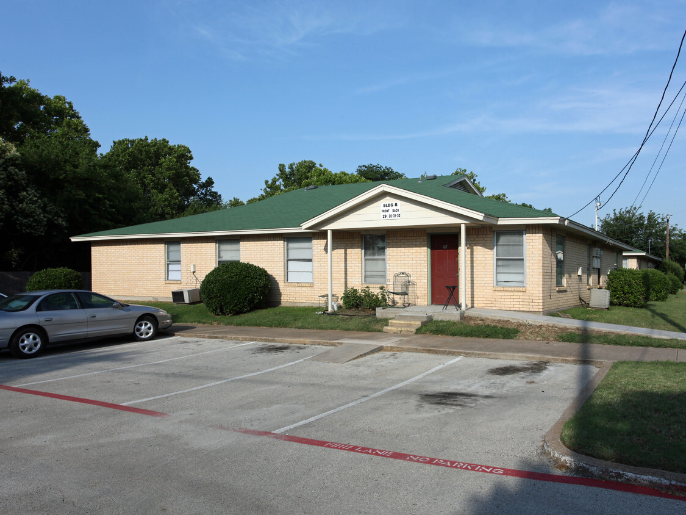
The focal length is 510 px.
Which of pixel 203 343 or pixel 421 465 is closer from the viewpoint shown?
pixel 421 465

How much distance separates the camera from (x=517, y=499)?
4.09 metres

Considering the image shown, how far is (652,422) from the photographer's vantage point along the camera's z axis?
5478 millimetres

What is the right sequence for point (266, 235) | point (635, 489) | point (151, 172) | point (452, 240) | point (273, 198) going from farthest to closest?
point (151, 172), point (273, 198), point (266, 235), point (452, 240), point (635, 489)

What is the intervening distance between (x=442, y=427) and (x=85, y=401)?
5.21 m

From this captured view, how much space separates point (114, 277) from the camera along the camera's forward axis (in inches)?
927

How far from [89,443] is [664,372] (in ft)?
27.0

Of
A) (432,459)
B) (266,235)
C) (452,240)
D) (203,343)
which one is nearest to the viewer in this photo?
(432,459)

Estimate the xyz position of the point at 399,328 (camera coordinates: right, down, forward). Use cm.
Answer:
(154, 193, 1390)

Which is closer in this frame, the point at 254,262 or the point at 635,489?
the point at 635,489

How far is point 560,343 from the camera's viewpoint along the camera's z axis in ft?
37.7

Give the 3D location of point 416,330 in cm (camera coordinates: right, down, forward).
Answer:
(195, 194, 1365)

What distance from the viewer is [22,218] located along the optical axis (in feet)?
84.7

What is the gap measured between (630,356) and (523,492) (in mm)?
6833

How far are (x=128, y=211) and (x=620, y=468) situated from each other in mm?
35850

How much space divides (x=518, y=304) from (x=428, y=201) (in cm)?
404

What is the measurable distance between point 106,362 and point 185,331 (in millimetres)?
4405

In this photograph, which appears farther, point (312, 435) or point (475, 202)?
point (475, 202)

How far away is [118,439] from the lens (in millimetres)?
5827

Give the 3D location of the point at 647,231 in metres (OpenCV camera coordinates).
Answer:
(37.20, -3.16, 61.92)

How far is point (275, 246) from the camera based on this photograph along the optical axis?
19.4 meters

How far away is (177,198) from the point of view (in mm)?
52866

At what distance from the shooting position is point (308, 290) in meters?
18.8
